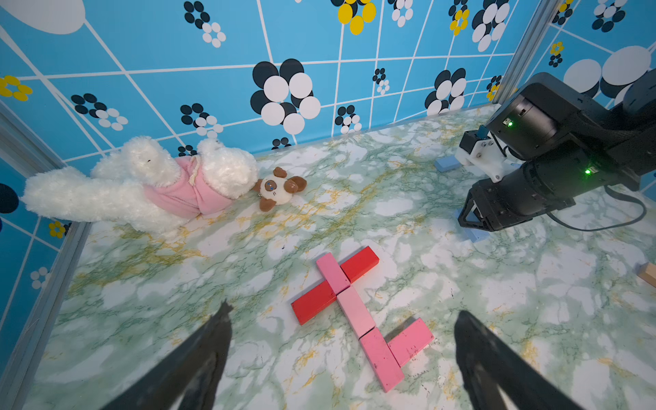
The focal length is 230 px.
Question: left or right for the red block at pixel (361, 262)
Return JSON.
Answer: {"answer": "right"}

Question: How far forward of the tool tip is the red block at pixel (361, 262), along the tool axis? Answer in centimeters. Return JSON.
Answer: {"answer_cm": 23.0}

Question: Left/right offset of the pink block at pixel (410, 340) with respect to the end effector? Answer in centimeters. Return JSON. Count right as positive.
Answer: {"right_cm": 9.7}

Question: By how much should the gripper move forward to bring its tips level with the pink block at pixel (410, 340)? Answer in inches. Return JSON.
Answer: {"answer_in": 5.1}

